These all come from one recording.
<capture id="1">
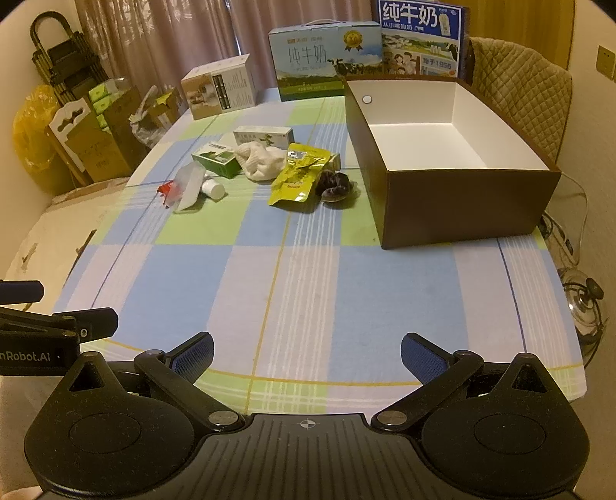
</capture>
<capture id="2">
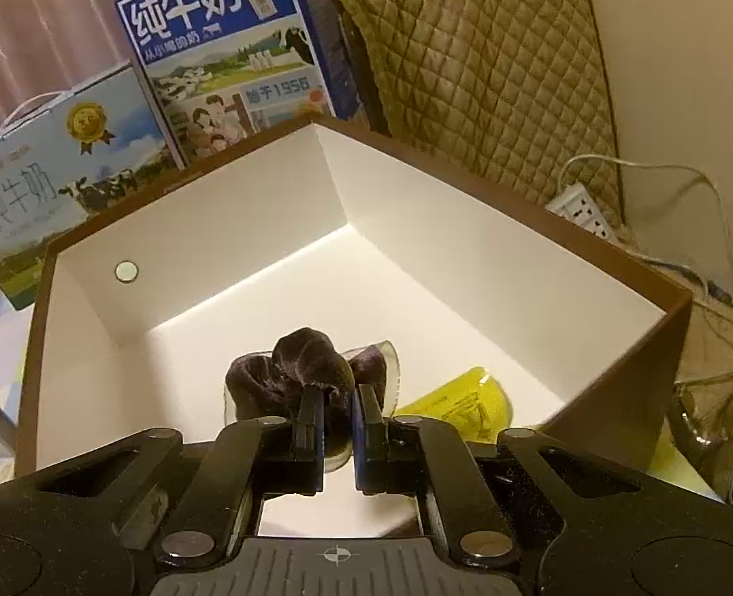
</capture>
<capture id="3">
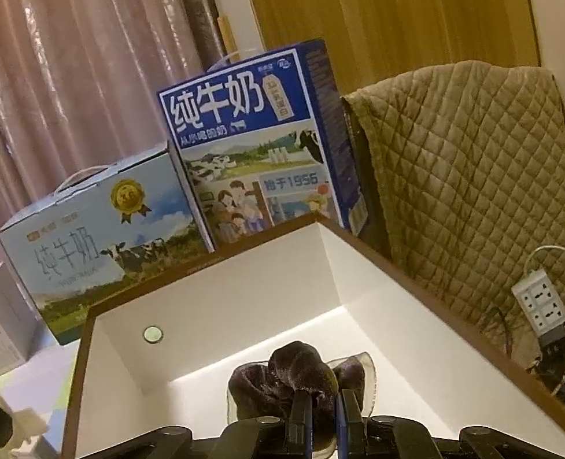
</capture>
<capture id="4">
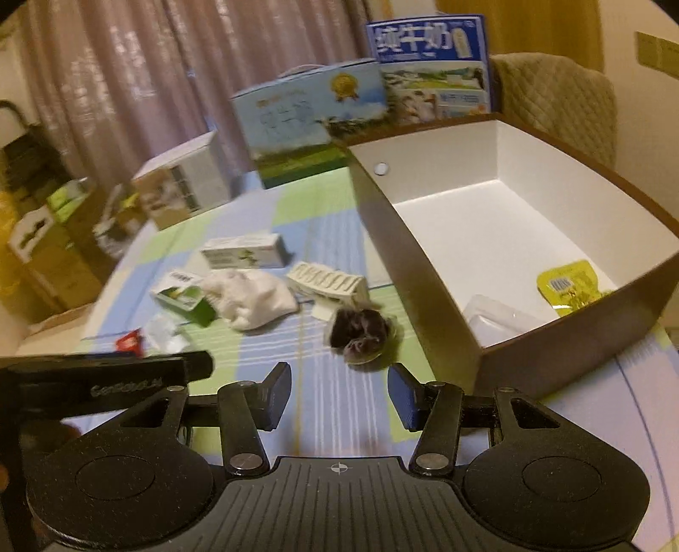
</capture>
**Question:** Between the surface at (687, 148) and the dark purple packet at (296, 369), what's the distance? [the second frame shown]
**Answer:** I get 757 mm.

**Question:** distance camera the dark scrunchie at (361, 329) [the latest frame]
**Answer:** 273 mm or so.

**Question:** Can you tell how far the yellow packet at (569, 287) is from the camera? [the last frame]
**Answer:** The camera is 261 mm from the yellow packet at (569, 287).

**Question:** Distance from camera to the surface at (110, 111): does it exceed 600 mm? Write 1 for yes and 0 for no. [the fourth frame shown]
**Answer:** 1

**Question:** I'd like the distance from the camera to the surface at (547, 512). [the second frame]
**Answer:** Roughly 65 mm.

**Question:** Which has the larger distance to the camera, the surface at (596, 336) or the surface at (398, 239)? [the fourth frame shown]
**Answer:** My answer is the surface at (398, 239).

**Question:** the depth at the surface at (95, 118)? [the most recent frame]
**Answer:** Looks like 1107 mm.

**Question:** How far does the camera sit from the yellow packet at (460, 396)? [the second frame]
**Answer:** It's 272 mm away.

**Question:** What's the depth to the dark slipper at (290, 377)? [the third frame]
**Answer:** Roughly 132 mm.

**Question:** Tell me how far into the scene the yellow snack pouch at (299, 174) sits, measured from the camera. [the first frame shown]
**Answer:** 408 mm from the camera.

